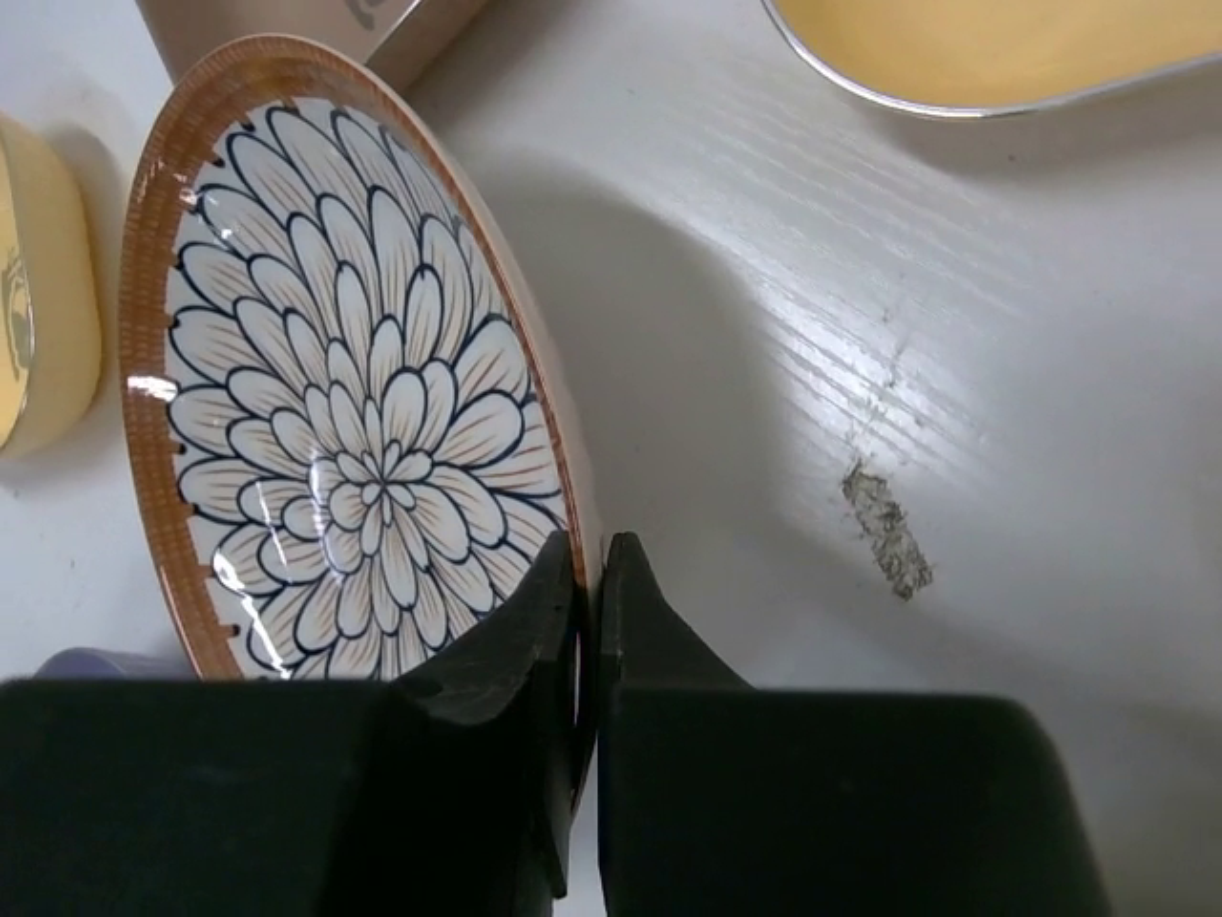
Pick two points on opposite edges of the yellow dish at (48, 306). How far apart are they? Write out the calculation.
Real size ≈ 11.3 cm
Edge pixels: (50, 148), (50, 440)
Size in the image = 440 - 148 = 292 px
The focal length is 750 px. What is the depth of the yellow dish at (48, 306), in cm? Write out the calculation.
Depth = focal length · real size / size in the image = 750 · 11.3 / 292 = 29.0 cm
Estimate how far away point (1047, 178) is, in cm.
15.1
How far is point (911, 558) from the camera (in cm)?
16.5
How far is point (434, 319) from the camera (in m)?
0.181
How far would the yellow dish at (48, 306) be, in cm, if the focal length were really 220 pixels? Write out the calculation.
Depth = focal length · real size / size in the image = 220 · 11.3 / 292 = 8.5 cm
